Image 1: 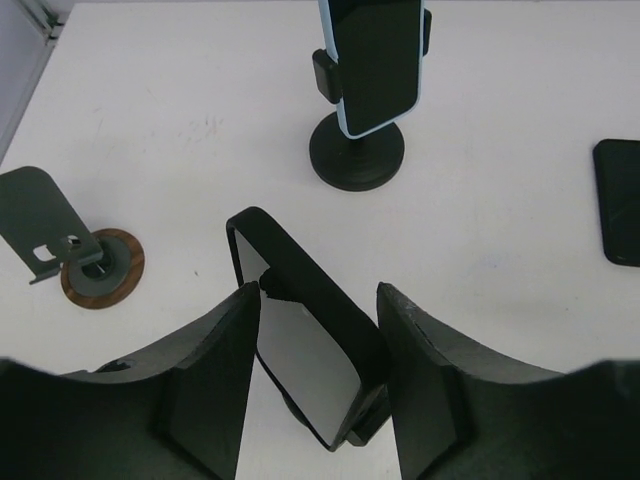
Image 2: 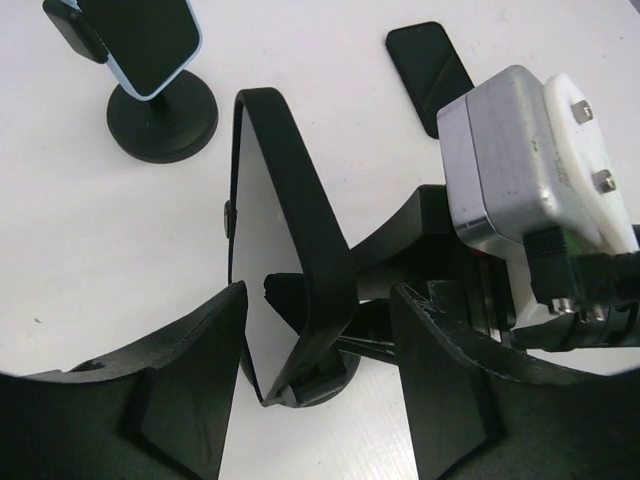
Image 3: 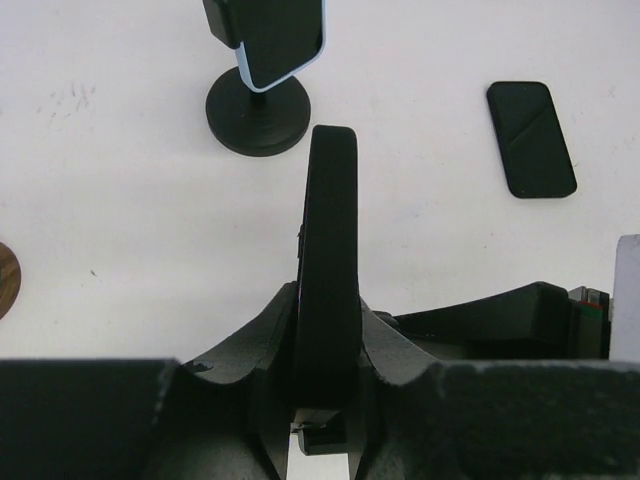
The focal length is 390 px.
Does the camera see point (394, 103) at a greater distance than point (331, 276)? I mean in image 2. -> Yep
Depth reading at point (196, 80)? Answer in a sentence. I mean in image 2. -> In camera coordinates, point (196, 80) has a depth of 16.5in.
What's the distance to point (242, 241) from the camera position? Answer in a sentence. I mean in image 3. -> Measured from the camera, point (242, 241) is 15.0in away.
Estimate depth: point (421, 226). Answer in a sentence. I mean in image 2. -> Relative to the camera, point (421, 226) sits at a depth of 5.7in.
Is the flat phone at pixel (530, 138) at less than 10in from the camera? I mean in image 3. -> Nope
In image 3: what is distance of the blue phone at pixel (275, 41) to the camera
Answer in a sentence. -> The blue phone at pixel (275, 41) sits 10.8in from the camera.
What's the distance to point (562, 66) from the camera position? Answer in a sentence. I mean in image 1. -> The distance from the camera to point (562, 66) is 19.5in.
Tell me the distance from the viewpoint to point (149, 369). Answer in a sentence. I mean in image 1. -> Seen from the camera, point (149, 369) lies at a depth of 2.8in.
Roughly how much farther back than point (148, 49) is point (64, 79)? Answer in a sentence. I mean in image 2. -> Relative to the camera, point (64, 79) is deeper than point (148, 49) by 5.9in.
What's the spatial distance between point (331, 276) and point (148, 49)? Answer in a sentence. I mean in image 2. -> The real-world distance between point (331, 276) and point (148, 49) is approximately 9.4in.
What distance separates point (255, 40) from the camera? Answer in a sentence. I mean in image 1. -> Point (255, 40) sits 21.7in from the camera.
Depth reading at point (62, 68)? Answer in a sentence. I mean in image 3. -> The camera sees point (62, 68) at a depth of 16.6in.
